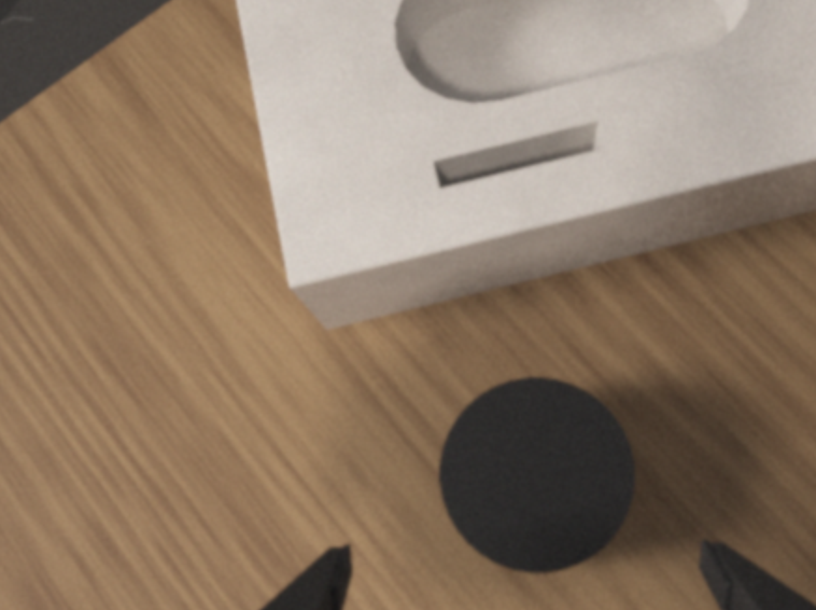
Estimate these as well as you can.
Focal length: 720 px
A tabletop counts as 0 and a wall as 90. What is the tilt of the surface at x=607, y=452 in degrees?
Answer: 0 deg
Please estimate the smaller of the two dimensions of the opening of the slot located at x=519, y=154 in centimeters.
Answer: 0.8 cm
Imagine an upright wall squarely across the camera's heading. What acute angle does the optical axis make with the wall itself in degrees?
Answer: 21 deg
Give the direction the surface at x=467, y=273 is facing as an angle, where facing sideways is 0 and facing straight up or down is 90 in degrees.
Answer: 0 deg
